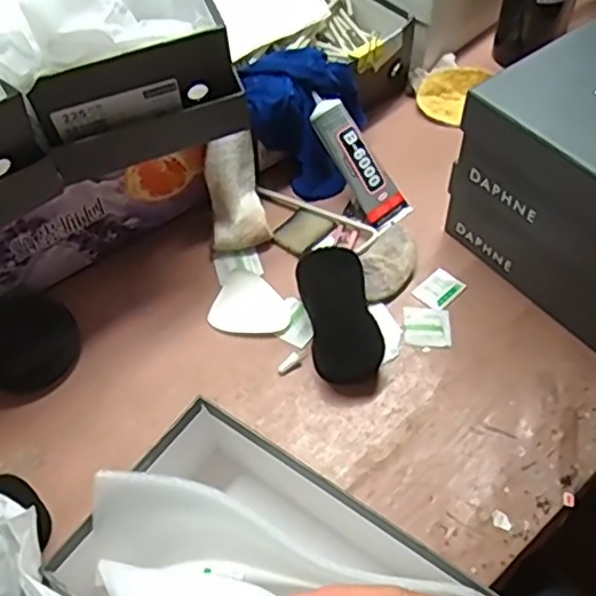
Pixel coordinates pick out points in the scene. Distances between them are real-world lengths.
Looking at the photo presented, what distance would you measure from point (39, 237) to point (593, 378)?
514 mm

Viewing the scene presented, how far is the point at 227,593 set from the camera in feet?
1.44

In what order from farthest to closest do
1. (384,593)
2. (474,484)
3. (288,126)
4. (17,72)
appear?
(288,126) > (474,484) > (17,72) > (384,593)

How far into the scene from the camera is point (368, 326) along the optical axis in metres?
0.60

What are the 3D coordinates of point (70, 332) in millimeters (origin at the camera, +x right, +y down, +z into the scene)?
(-215, 33, 645)

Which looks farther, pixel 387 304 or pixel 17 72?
pixel 387 304

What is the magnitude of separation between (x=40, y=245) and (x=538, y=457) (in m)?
0.48

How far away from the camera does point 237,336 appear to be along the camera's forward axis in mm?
643

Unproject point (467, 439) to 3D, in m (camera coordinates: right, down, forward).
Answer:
(0.145, 0.121, 0.569)

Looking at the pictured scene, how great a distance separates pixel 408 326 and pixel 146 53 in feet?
1.08

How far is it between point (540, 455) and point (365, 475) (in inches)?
5.81

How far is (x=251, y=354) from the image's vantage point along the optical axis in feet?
2.07

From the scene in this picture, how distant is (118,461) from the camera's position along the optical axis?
578 millimetres

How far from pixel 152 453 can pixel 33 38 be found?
30.4 centimetres

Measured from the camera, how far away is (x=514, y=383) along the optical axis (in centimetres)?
59.8

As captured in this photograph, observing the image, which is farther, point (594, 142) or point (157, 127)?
point (157, 127)

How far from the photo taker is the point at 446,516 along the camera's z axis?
52.8 cm

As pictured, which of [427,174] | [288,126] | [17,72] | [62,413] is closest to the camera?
[17,72]

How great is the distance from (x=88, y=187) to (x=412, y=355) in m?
0.33

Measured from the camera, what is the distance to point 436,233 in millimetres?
710

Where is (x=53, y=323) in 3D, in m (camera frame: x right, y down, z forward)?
(-0.230, 0.024, 0.644)

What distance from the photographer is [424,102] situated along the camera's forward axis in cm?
81.5

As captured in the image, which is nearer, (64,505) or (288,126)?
(64,505)
